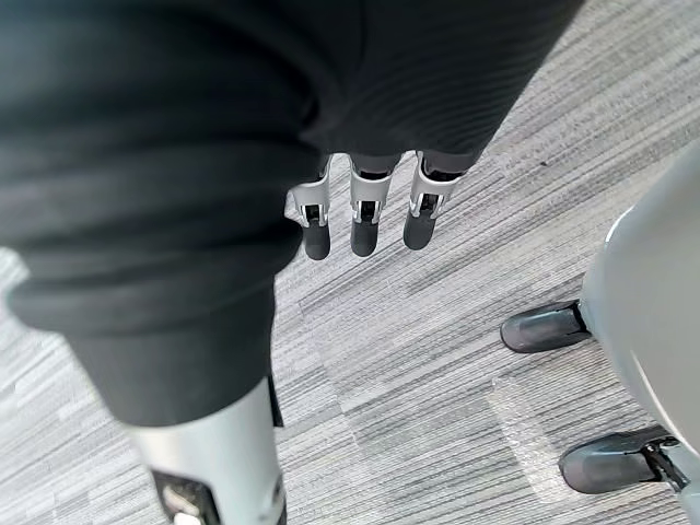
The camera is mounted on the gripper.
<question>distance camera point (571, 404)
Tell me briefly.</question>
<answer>Approximately 0.509 metres.</answer>
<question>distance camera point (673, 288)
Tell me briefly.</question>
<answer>Approximately 0.173 metres.</answer>
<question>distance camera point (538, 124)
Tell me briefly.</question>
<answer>Approximately 0.575 metres.</answer>
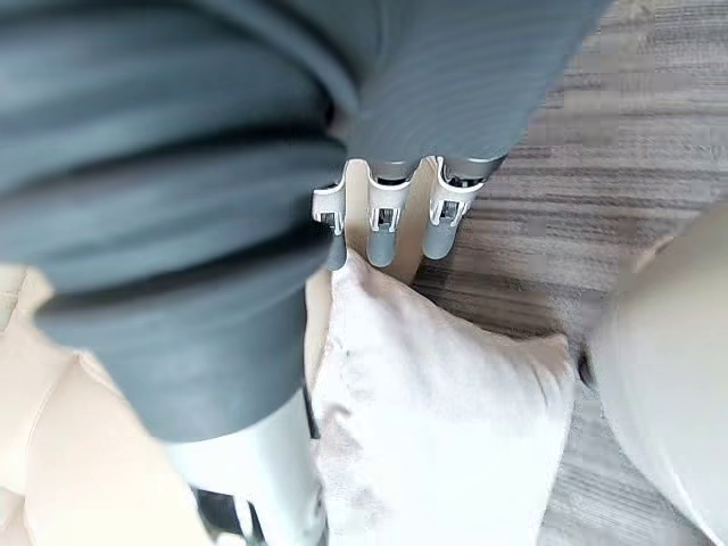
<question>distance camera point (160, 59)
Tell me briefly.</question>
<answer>Approximately 0.039 metres.</answer>
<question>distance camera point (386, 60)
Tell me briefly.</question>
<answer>Approximately 0.061 metres.</answer>
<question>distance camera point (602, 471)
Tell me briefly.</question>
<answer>Approximately 0.479 metres.</answer>
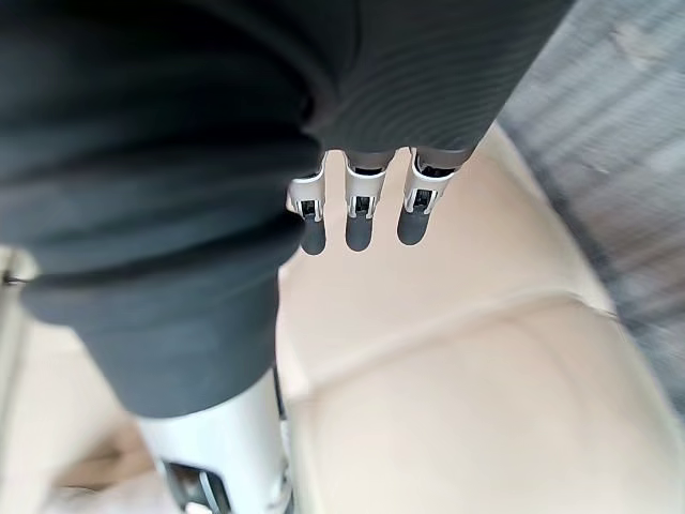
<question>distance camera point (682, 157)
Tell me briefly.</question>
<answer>Approximately 0.469 metres.</answer>
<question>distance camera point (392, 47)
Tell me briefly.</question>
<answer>Approximately 0.057 metres.</answer>
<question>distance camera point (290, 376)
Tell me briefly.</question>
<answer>Approximately 0.461 metres.</answer>
